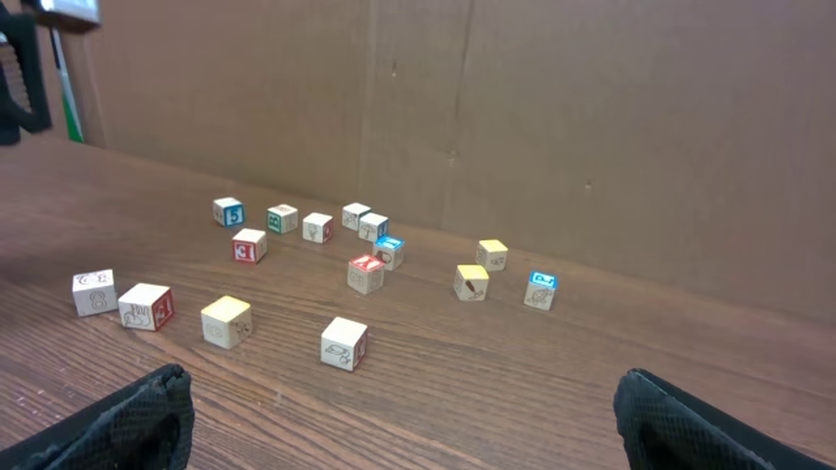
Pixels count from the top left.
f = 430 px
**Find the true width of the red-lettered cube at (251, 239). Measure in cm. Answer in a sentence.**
The width of the red-lettered cube at (251, 239) is 3.7 cm.

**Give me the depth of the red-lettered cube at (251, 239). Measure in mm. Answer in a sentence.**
The camera sees the red-lettered cube at (251, 239) at a depth of 494 mm.

